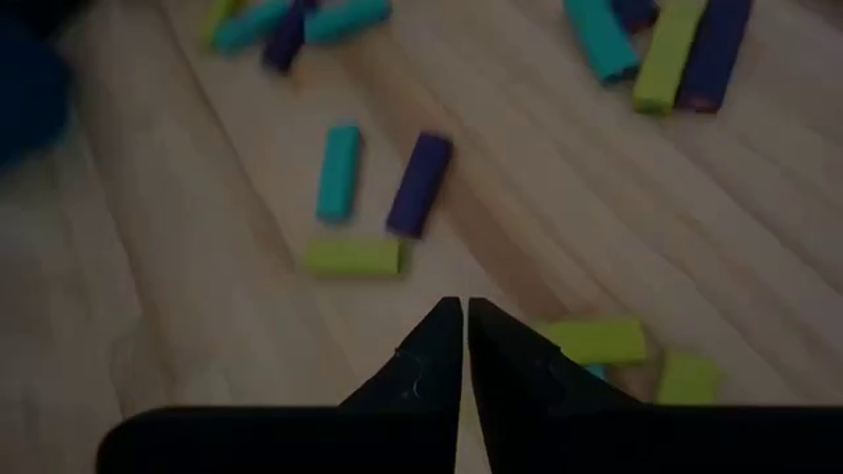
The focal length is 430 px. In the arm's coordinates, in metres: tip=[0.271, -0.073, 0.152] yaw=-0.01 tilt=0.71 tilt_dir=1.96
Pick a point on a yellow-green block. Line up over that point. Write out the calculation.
Yellow-green block: pixel (692, 375)
Going straight down, the gripper lands at: (526, 342)
Error right in the picture ~ 0.083 m
Error up in the picture ~ -0.018 m
Picture right, in the arm's axes = (cos(yaw), sin(yaw)) = (cos(-0.01), sin(-0.01)) = (1.000, -0.010)
Picture up, in the arm's axes = (-sin(yaw), cos(yaw)) = (0.010, 1.000)
Move = error right * picture right + error up * picture up = 0.083 * (1.000, -0.010) + (-0.018) * (0.010, 1.000) = (0.083, -0.019) m
New position = tip + move = (0.271, -0.073) + (0.083, -0.019) = (0.354, -0.092) m
Length of the move = sqrt(0.083**2 + (-0.019)**2) = 0.085 m
Lined up before moving (within 0.02 m)? 0.085 >= 0.02, so no
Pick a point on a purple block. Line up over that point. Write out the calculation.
Purple block: pixel (435, 146)
Going straight down, the gripper lands at: (526, 342)
Error right in the picture ~ -0.052 m
Error up in the picture ~ 0.132 m
Picture right, in the arm's axes = (cos(yaw), sin(yaw)) = (cos(-0.01), sin(-0.01)) = (1.000, -0.010)
Picture up, in the arm's axes = (-sin(yaw), cos(yaw)) = (0.010, 1.000)
Move = error right * picture right + error up * picture up = -0.052 * (1.000, -0.010) + 0.132 * (0.010, 1.000) = (-0.051, 0.133) m
New position = tip + move = (0.271, -0.073) + (-0.051, 0.133) = (0.220, 0.060) m
Length of the move = sqrt((-0.051)**2 + 0.133**2) = 0.142 m
Lined up before moving (within 0.02 m)? 0.142 >= 0.02, so no
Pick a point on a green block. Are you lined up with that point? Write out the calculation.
Green block: pixel (660, 77)
Going straight down, the gripper lands at: (526, 342)
Error right in the picture ~ 0.093 m
Error up in the picture ~ 0.158 m
Picture right, in the arm's axes = (cos(yaw), sin(yaw)) = (cos(-0.01), sin(-0.01)) = (1.000, -0.010)
Picture up, in the arm's axes = (-sin(yaw), cos(yaw)) = (0.010, 1.000)
Move = error right * picture right + error up * picture up = 0.093 * (1.000, -0.010) + 0.158 * (0.010, 1.000) = (0.095, 0.157) m
New position = tip + move = (0.271, -0.073) + (0.095, 0.157) = (0.366, 0.084) m
Length of the move = sqrt(0.095**2 + 0.157**2) = 0.184 m
Lined up (within 0.02 m)? 0.184 >= 0.02, so no
